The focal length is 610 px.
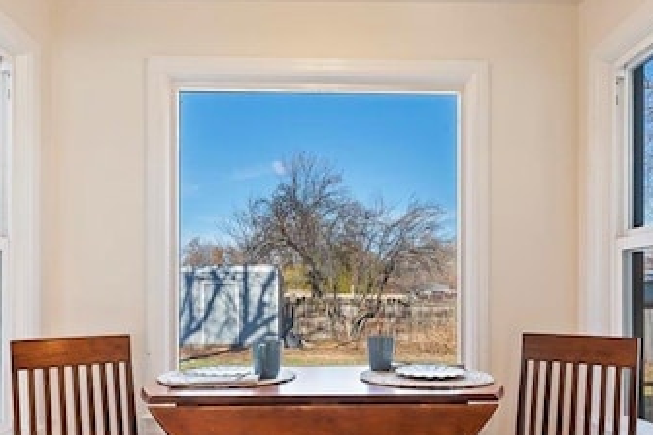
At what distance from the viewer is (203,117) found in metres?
2.59

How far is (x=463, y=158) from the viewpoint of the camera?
2.58m

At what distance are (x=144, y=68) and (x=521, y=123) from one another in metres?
1.51

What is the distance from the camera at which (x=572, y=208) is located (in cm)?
247

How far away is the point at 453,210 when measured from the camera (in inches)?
102

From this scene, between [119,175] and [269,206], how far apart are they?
23.8 inches

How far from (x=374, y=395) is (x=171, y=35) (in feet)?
5.48

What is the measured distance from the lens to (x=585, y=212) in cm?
239

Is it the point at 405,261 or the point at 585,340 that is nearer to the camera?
the point at 585,340

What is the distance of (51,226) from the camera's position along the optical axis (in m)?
2.36

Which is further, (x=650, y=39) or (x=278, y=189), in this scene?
(x=278, y=189)

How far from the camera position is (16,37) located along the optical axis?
2186 millimetres

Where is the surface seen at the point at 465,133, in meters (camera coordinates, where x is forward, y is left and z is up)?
(2.56, -0.57, 0.34)

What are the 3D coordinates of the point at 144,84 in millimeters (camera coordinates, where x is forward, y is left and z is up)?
(2461, 713, 512)

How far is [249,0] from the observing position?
2.49 m

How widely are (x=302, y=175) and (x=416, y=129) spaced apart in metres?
0.52

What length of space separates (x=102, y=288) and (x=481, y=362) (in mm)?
1521

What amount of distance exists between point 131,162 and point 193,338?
754 millimetres

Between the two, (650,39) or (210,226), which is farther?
(210,226)

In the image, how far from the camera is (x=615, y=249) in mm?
2263

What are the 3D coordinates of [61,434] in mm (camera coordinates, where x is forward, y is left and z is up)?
(1866, 843, -690)
